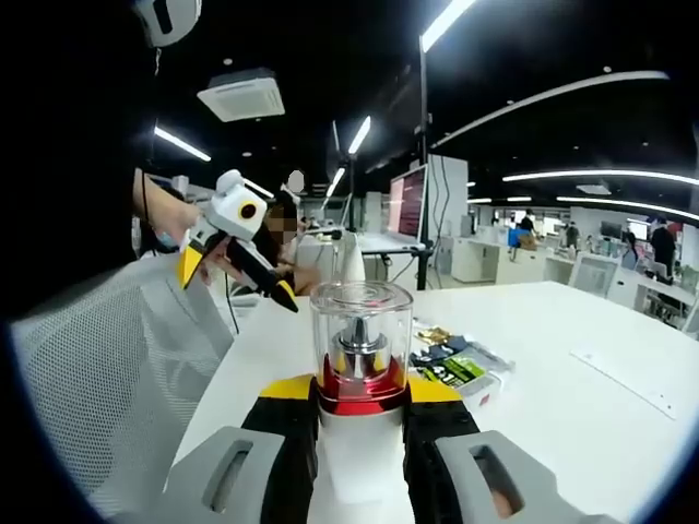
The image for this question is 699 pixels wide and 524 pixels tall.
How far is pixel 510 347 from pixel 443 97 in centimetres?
343.4

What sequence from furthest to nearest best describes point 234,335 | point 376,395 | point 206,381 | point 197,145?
point 197,145, point 234,335, point 206,381, point 376,395

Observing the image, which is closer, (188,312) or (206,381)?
(206,381)

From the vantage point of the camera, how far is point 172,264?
10.66 inches

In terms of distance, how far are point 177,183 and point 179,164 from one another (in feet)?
3.721

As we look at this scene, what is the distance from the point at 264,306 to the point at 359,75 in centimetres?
284.4

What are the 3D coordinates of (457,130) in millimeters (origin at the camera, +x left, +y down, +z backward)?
(-1653, -2507, -3281)

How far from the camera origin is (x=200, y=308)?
1.028ft

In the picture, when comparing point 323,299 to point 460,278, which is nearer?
point 323,299

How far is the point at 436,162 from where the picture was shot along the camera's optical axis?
13.953 feet

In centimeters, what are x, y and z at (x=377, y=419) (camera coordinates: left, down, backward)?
(-0.6, 6.1, -8.1)

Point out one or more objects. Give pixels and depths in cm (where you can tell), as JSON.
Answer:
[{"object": "mesh chair", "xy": [109, 360]}, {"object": "white pump bottle", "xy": [360, 349], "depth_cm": 8.3}]

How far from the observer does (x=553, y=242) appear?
127.00 inches

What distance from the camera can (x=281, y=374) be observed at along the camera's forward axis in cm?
27.3

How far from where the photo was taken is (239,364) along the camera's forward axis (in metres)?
0.283

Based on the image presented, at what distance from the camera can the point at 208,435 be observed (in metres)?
0.147

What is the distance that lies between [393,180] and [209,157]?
516.0cm

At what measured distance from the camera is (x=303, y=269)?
1742 millimetres
